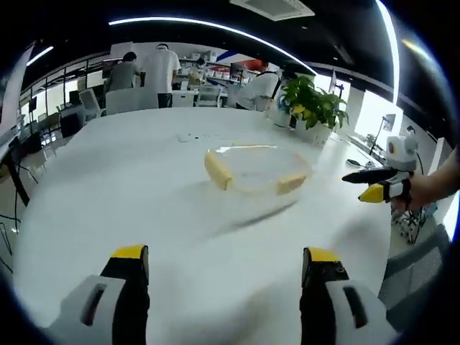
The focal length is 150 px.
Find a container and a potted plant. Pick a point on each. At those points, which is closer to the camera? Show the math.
Container: at (259, 179), depth ≈ 18.1 cm
Potted plant: at (315, 109), depth ≈ 57.3 cm
Depths: 18.1 < 57.3
Closer to the camera: container
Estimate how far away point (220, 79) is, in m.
4.712
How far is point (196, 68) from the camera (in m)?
3.638
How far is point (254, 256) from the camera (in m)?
0.170
